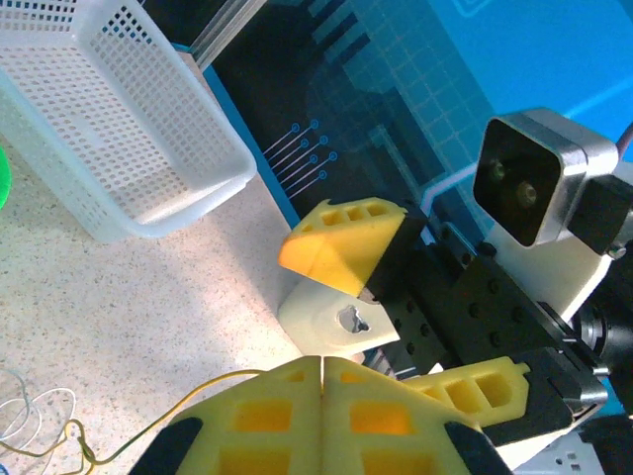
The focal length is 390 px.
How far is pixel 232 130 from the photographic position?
1.860ft

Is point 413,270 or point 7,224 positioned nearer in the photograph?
point 413,270

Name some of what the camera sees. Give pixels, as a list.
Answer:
- yellow cable (193, 392)

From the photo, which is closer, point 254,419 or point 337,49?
point 254,419

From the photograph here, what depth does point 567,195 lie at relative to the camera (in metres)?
0.130

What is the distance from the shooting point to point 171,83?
55.4 cm

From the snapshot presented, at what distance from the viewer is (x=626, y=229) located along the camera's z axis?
12.6cm

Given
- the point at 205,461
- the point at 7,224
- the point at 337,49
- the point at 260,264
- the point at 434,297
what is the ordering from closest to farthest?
1. the point at 205,461
2. the point at 434,297
3. the point at 7,224
4. the point at 260,264
5. the point at 337,49

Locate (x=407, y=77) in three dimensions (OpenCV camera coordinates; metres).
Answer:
(0.156, -0.272, 0.654)

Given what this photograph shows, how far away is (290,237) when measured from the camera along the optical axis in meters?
0.178

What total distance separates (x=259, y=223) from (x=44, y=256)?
352 mm

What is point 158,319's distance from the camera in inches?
18.07

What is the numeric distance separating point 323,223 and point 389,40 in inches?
22.91

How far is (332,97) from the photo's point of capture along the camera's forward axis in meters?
0.725

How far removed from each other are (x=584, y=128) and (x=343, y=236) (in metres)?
0.102

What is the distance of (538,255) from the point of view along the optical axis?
16.2 cm

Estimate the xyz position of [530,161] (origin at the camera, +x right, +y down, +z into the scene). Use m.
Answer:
(0.076, -0.027, 0.136)

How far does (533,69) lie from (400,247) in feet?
1.731
